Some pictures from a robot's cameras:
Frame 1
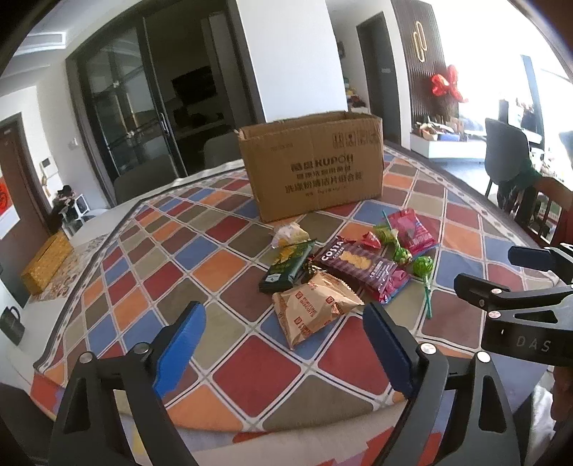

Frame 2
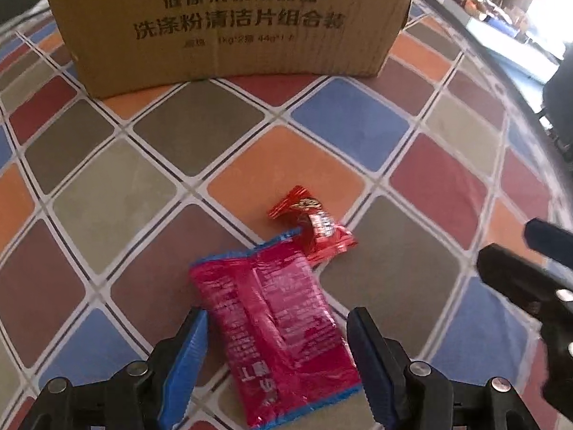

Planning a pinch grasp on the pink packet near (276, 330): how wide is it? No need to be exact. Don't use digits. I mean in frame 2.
Five centimetres
